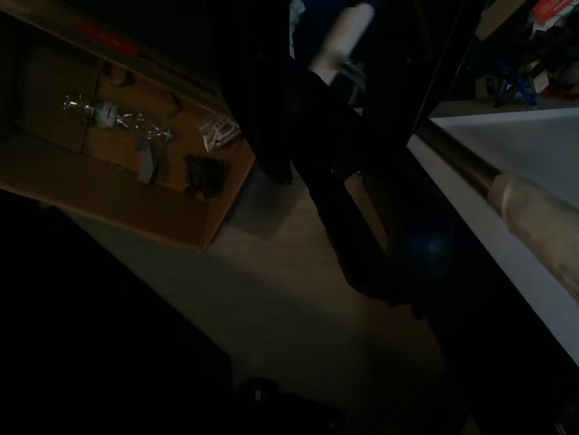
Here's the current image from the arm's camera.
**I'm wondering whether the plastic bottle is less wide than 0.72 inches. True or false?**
false

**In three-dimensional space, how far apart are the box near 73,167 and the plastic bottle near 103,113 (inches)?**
4.6

